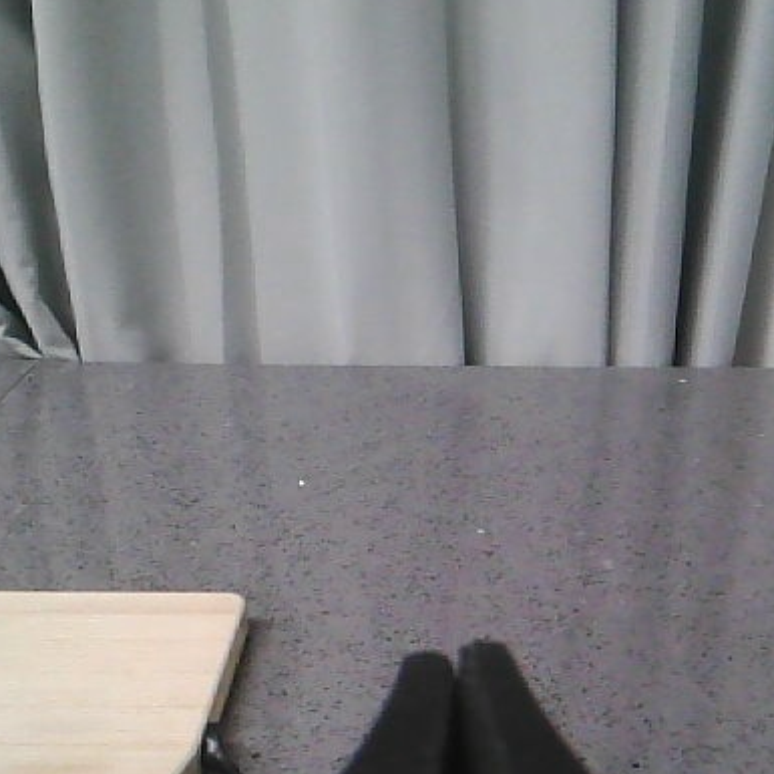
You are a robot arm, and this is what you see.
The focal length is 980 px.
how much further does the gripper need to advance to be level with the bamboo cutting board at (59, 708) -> Something like 22.6 centimetres.
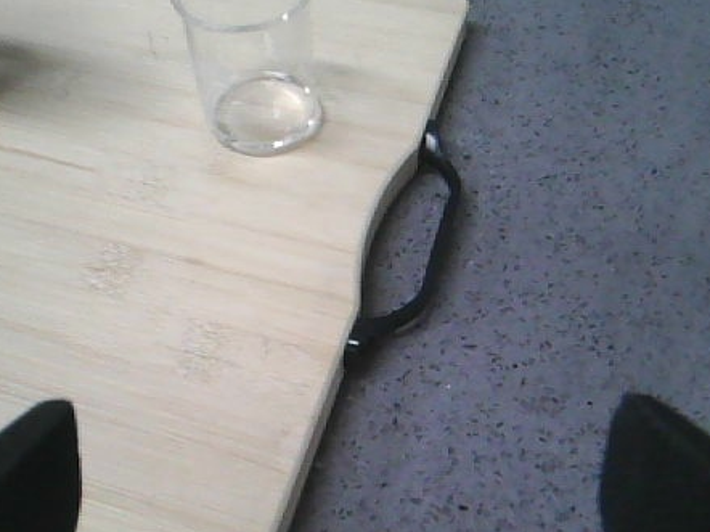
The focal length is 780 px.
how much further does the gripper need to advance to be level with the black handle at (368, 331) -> Something like 12.7 centimetres.
